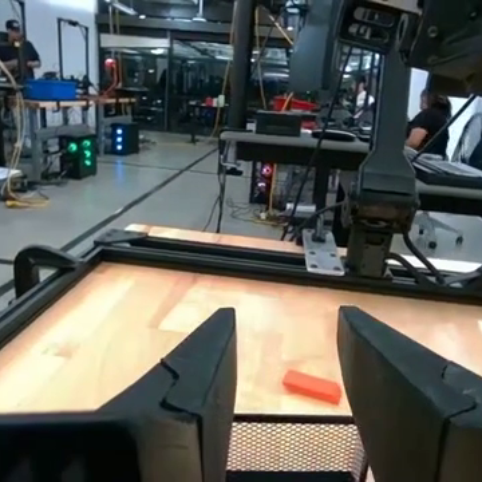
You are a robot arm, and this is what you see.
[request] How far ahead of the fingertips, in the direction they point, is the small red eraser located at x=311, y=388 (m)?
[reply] Something like 0.21m.
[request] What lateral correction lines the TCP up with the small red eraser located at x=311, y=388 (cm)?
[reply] 4cm to the right.
